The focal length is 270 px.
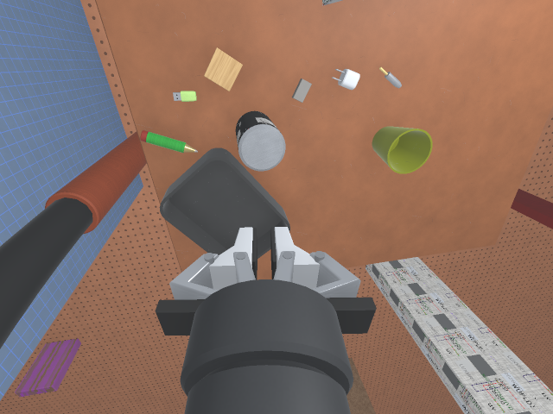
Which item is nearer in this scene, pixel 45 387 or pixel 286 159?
pixel 286 159

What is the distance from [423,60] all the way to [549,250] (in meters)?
2.282

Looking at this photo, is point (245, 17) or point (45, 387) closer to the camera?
point (245, 17)

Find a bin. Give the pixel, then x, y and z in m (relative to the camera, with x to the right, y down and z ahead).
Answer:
[221, 203], at (-0.112, -0.006, 0.524)

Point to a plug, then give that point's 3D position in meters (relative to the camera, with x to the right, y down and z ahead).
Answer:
[185, 96], at (-0.147, -0.177, 0.414)

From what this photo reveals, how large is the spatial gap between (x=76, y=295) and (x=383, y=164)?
5.842 feet

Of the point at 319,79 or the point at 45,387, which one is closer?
the point at 319,79

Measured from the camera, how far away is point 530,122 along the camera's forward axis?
0.561 meters

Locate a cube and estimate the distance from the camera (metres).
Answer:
[223, 69], 0.380 metres

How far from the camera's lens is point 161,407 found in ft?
7.072

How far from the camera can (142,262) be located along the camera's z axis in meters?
1.452

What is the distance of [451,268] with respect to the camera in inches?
74.67

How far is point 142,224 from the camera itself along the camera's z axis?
134.1 centimetres

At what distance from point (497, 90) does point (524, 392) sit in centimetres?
111.1

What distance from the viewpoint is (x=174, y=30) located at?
1.248 ft

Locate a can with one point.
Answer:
(259, 141)

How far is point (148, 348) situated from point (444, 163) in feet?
6.732

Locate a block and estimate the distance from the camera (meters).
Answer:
(301, 90), 0.442 meters

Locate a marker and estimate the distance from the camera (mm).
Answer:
(166, 142), 435 mm

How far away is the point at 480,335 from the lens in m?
1.202

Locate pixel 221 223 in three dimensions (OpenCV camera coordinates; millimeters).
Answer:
(-117, 35, 545)

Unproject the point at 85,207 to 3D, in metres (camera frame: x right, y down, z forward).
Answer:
(-0.345, 0.001, 0.455)

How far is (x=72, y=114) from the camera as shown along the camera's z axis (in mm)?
755
